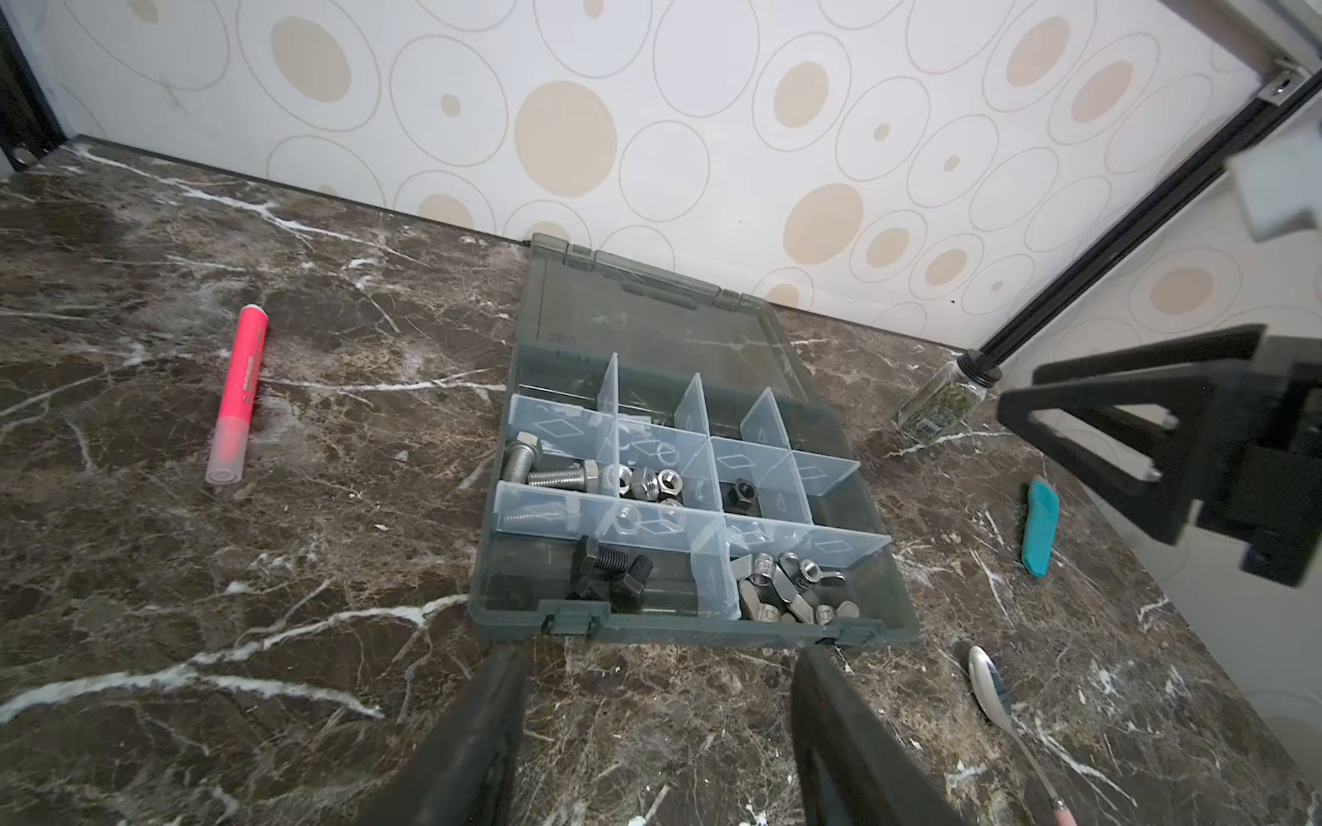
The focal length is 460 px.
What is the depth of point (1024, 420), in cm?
22.6
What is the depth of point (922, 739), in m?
0.327
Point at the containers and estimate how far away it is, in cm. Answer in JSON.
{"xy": [823, 471], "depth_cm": 40.0}
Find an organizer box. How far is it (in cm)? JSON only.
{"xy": [715, 631], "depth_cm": 27.4}
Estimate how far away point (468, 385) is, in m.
0.374
